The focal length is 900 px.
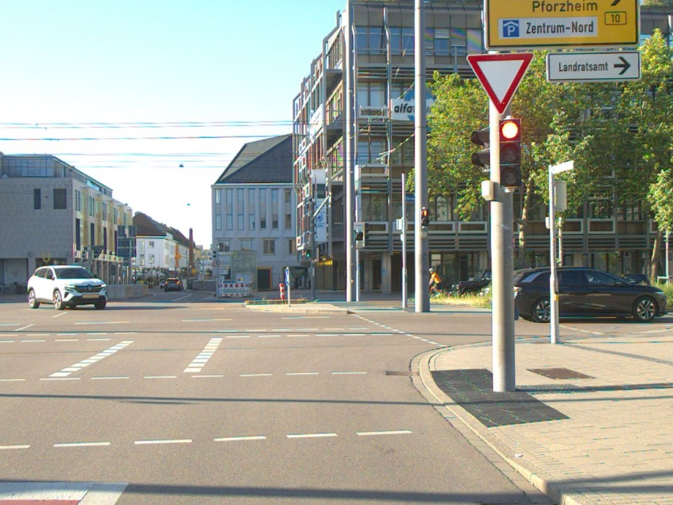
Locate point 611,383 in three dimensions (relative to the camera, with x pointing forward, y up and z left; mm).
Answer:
(11821, -1635, -3606)

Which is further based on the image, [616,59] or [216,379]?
[216,379]

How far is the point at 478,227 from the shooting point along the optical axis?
68.1 m

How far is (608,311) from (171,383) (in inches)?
679

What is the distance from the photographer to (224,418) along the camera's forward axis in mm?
9192

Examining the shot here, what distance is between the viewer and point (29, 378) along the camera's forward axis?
1238 cm

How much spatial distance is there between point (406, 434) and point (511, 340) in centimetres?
1141

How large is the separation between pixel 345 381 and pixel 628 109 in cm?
5753

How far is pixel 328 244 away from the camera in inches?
2741

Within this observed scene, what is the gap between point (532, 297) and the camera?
25687 millimetres

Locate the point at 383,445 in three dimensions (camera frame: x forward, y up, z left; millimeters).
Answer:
(7891, -1623, -412)

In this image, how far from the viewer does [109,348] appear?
17481mm

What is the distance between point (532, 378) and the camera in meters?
12.5

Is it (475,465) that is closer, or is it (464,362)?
(475,465)

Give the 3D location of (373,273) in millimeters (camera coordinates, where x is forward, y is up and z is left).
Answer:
(74776, -1709, -3046)

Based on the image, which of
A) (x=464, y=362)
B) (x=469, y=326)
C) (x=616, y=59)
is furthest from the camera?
(x=469, y=326)

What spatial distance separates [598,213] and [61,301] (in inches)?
1559

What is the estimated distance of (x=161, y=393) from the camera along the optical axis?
437 inches

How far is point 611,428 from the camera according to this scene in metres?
8.47

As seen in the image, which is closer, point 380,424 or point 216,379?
point 380,424

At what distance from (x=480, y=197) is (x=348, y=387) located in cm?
5838

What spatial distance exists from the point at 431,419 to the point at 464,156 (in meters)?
52.0

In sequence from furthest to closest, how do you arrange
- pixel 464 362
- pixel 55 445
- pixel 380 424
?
1. pixel 464 362
2. pixel 380 424
3. pixel 55 445
